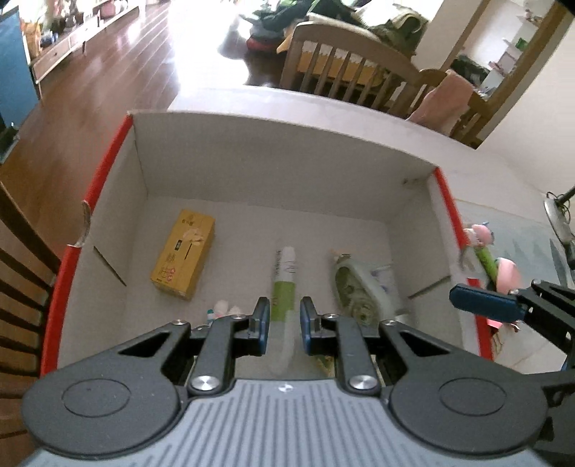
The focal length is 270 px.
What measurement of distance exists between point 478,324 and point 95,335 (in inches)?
11.06

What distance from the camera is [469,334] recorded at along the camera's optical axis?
16.6 cm

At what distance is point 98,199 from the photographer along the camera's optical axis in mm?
140

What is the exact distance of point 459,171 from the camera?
1.458 feet

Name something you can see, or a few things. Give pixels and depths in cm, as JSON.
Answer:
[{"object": "yellow carton", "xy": [183, 255], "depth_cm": 20.9}, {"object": "open cardboard box", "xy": [288, 172], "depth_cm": 24.4}, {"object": "dispenser", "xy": [359, 291], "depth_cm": 23.9}]

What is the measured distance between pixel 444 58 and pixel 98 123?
2536 mm

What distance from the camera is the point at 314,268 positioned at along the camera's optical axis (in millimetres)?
268

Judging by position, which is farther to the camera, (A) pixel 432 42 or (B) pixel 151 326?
(A) pixel 432 42

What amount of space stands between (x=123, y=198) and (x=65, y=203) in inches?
49.39

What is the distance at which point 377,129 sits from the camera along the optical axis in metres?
0.423

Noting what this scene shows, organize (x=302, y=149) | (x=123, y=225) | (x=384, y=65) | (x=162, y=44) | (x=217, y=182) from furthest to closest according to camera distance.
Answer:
1. (x=162, y=44)
2. (x=384, y=65)
3. (x=217, y=182)
4. (x=302, y=149)
5. (x=123, y=225)

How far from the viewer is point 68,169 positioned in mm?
1070

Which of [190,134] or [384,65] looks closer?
[190,134]

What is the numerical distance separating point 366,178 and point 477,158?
0.483 metres

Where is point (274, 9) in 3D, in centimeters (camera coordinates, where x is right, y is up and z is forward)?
(-8.4, 191.2, 161.9)

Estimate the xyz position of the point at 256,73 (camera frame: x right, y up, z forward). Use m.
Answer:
(-0.223, 1.311, 1.813)

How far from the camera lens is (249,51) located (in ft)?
6.511

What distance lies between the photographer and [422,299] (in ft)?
0.770
